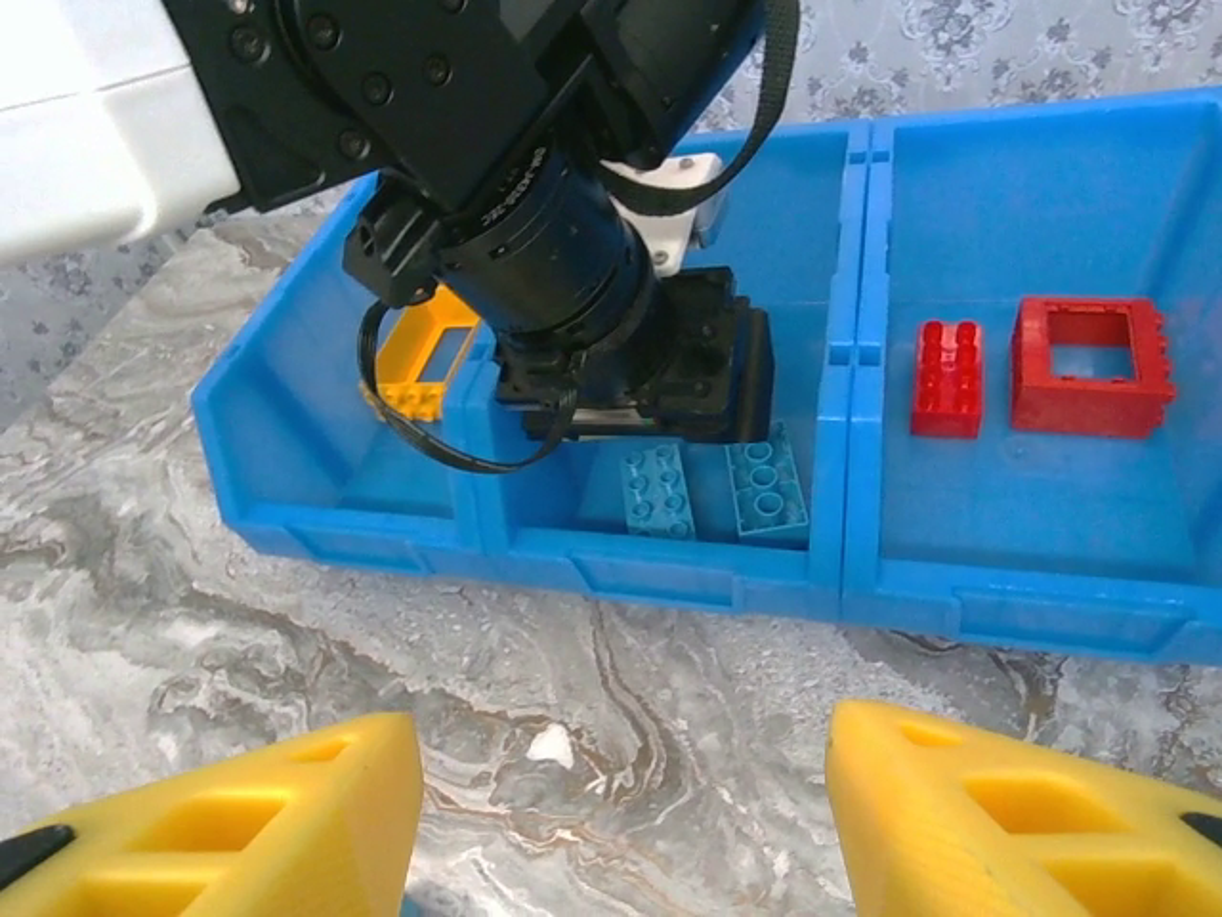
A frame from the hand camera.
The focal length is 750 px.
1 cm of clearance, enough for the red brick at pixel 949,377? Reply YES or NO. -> NO
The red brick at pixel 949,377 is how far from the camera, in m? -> Its depth is about 0.37 m.
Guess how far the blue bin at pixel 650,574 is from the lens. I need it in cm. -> It's roughly 31 cm from the lens.
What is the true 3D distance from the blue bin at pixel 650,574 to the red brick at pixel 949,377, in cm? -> approx 19 cm
